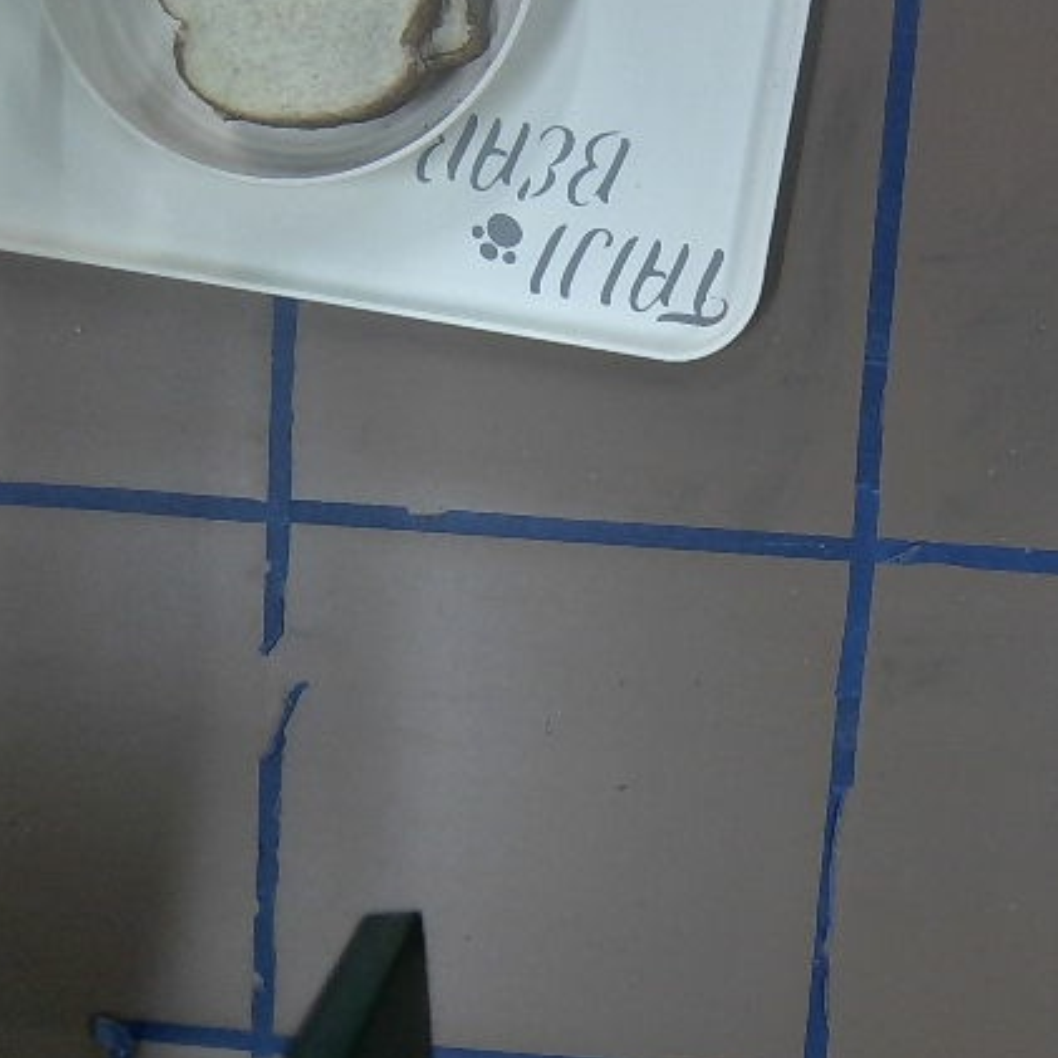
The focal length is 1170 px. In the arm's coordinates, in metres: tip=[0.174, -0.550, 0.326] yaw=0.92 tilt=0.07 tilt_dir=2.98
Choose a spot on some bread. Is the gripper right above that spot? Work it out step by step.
Bread: pixel (317, 13)
Spot straight below the gripper: (748, 611)
Error right in the image ≈ -0.160 m
Error up in the image ≈ 0.238 m
Image right, in the arm's axes = (cos(yaw), sin(yaw)) = (cos(0.92), sin(0.92)) = (0.606, 0.796)
Image up, in the arm's axes = (-sin(yaw), cos(yaw)) = (-0.796, 0.606)
Move = error right · image right + error up · image up = -0.160 · (0.606, 0.796) + 0.238 · (-0.796, 0.606) = (-0.286, 0.017) m
Goal = tip + move = (0.174, -0.550) + (-0.286, 0.017) = (-0.112, -0.533) m
Distance to move = √((-0.286)² + 0.017²) = 0.287 m
Lined up (within 0.02 m)? 0.287 ≥ 0.02, so no
